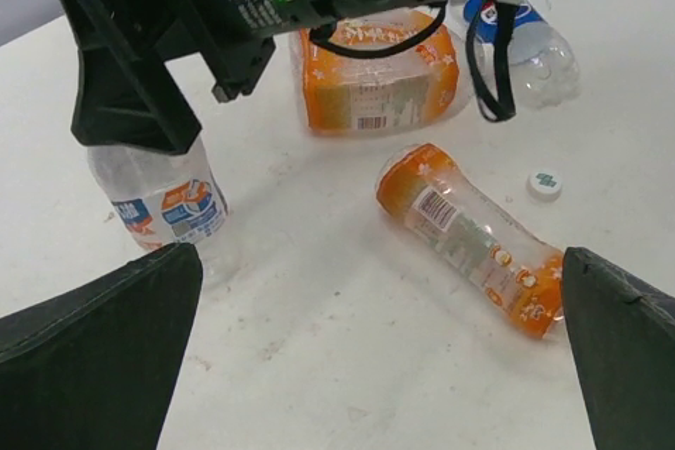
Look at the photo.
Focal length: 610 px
(1) What is the forward (approach-axis) distance from the jaw tips to the white cap near 546,181? (in inches) Answer in JSON.
Solution: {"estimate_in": 10.7}
(2) Which way must you shift to be aligned with the label near 181,215: left or right? Answer in JSON.
Solution: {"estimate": "left"}
(3) Figure out whether the white cap near 546,181 lies left or right of the hand. Answer in JSON.
Solution: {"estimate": "right"}
(4) Tell me the gap between the fingertips and the wide orange bottle near 430,198. (in inches) Answer in JSON.
Solution: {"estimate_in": 12.7}
(5) Depth reading at the label near 181,215? (in inches) Answer in JSON.
Solution: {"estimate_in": 15.6}
